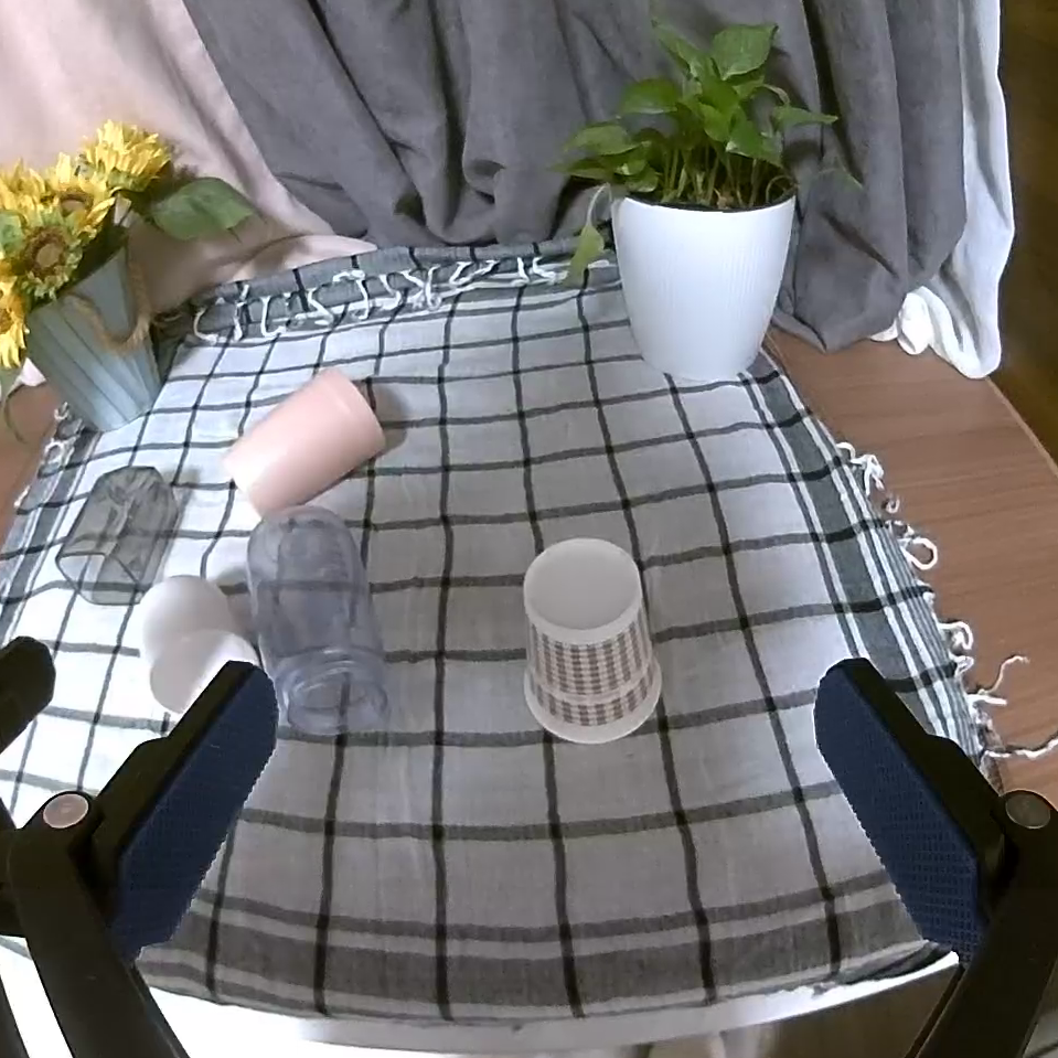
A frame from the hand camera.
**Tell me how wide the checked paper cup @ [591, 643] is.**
5.7 cm.

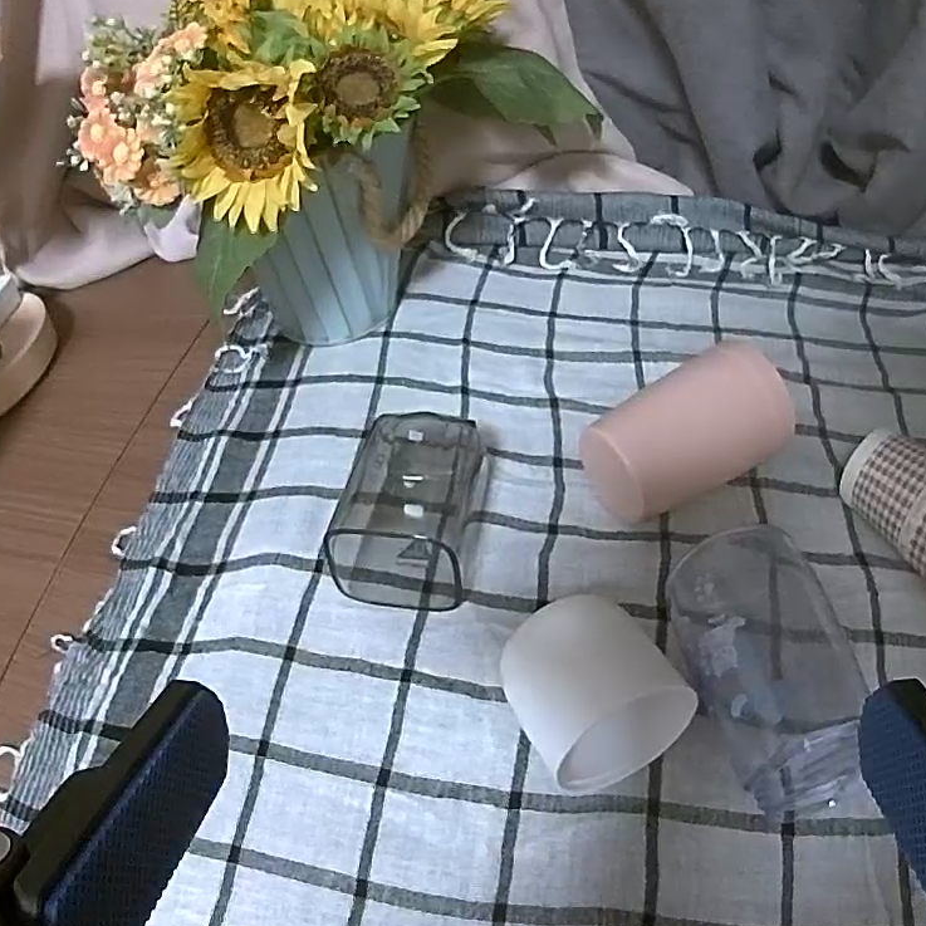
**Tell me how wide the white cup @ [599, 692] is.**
6.4 cm.

